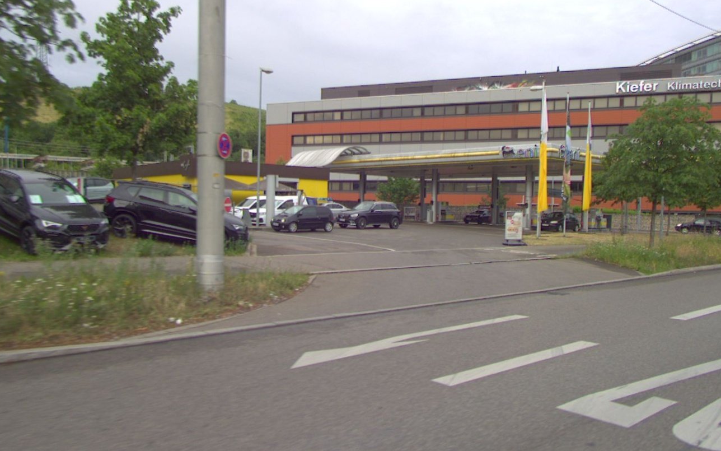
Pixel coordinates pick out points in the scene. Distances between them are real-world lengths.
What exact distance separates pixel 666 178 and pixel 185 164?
2942cm

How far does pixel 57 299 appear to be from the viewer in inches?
281

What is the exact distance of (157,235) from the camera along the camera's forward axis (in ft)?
54.2

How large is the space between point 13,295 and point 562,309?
8.54 metres

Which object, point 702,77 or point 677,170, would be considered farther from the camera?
point 702,77

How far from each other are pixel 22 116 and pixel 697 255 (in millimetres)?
21237

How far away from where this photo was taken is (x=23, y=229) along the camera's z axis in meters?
12.5

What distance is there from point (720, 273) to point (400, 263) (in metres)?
10.3

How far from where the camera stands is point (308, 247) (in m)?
19.1

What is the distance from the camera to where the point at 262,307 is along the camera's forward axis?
873cm

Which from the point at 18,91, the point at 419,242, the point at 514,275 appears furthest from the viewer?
the point at 419,242

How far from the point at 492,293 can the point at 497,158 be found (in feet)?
98.1

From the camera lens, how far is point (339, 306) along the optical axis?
370 inches

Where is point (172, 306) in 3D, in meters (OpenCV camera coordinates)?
(-2.75, 1.14, 7.97)

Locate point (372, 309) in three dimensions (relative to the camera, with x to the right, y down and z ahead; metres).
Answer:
(0.19, 1.34, 9.28)

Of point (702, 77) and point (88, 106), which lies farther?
point (702, 77)

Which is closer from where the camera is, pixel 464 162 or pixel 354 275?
pixel 354 275

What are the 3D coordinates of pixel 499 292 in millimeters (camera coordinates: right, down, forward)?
(2885, 1338, 11839)

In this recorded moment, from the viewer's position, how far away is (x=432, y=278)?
42.5 ft

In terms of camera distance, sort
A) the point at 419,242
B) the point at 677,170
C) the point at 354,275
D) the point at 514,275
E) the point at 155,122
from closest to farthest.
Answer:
the point at 354,275 < the point at 514,275 < the point at 155,122 < the point at 677,170 < the point at 419,242

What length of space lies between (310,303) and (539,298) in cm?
476

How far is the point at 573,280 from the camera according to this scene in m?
14.2

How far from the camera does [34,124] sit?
21.9ft
